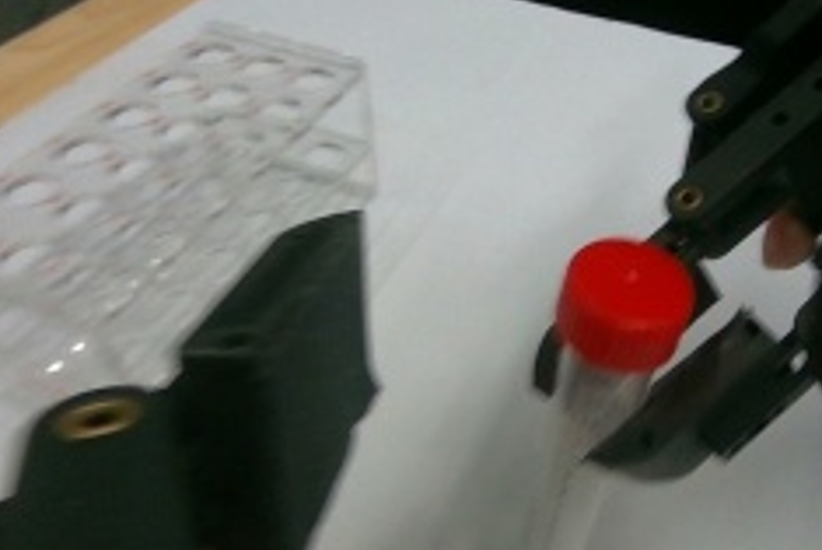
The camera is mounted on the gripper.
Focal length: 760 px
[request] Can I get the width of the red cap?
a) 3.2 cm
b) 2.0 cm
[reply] b)
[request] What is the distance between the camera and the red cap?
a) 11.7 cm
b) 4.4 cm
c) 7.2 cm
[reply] a)
